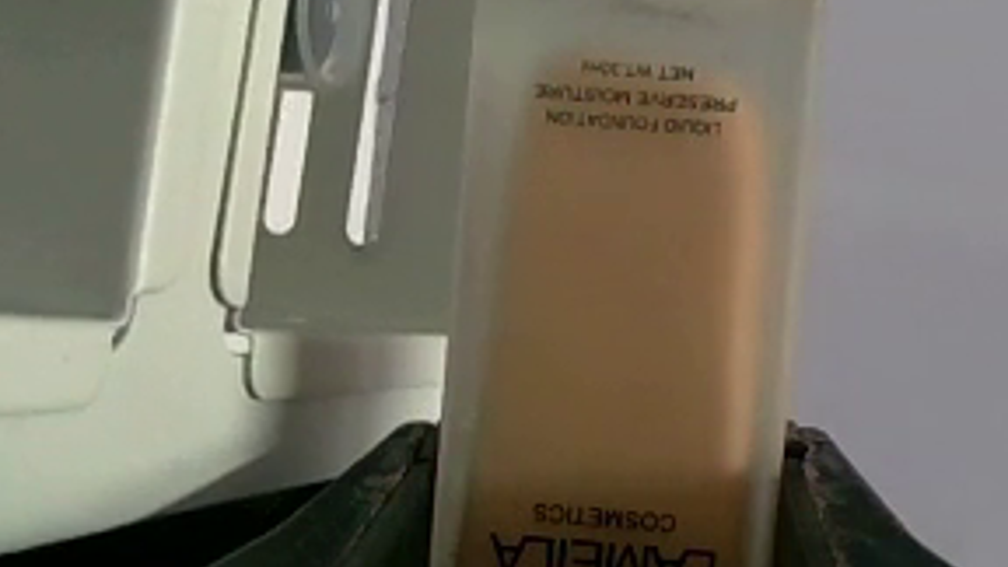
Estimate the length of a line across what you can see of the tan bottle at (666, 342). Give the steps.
Real size ~ 3.0 cm
Edge pixels: (458, 325), (789, 353)
Size in pixels = sqrt((789 - 458)**2 + (353 - 325)**2) = 332 px
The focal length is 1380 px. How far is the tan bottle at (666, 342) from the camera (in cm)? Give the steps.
Distance = focal length * real size / size in pixels = 1380 * 3.0 / 332 = 12.5 cm
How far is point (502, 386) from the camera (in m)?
0.123
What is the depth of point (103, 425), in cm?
10.3
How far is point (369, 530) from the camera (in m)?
0.110
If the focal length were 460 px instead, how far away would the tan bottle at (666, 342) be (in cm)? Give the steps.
Distance = focal length * real size / size in pixels = 460 * 3.0 / 332 = 4.2 cm
